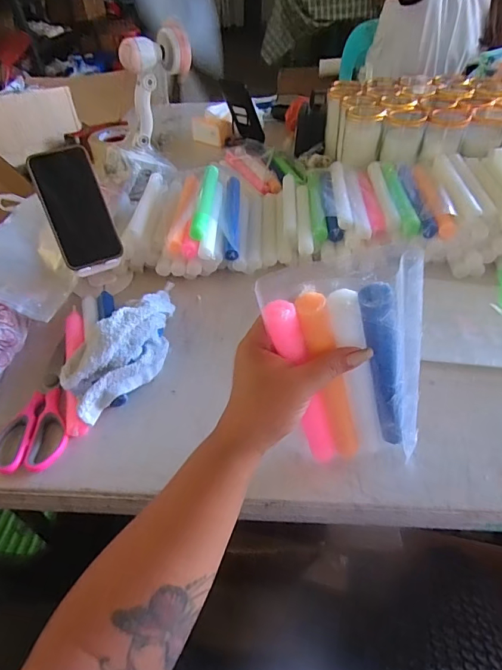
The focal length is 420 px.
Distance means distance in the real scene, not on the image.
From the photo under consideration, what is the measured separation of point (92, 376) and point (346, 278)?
1.306 feet

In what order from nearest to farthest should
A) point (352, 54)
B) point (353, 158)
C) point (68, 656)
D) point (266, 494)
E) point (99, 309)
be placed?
point (68, 656) < point (266, 494) < point (99, 309) < point (353, 158) < point (352, 54)

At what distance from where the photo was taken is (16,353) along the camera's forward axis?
0.547 metres

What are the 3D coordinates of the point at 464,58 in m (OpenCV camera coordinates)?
(0.663, -0.857, 1.304)

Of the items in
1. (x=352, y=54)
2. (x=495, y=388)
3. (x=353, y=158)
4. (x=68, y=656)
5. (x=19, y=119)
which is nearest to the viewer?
(x=68, y=656)

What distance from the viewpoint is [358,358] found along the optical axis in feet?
1.020

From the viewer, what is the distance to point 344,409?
37.3cm

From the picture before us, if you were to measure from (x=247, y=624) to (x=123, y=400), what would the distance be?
71.0 cm

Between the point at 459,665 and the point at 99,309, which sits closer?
the point at 459,665

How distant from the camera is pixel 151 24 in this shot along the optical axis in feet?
2.827

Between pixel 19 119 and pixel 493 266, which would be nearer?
pixel 493 266

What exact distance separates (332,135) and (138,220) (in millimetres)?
484

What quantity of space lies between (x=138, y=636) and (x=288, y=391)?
0.186 m

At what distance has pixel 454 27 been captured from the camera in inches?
49.20

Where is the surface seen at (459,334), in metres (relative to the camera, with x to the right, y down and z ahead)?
(0.273, -0.001, 0.551)

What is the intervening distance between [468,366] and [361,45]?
5.309 ft

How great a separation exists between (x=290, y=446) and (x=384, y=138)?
2.072 feet

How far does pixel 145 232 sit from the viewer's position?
65.5 cm

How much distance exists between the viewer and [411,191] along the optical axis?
0.671 meters

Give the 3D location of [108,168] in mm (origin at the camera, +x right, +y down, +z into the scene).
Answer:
(-300, -350, 883)

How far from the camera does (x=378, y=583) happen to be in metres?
0.853

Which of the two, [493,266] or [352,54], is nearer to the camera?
[493,266]

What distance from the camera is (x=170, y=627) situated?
28.0 centimetres
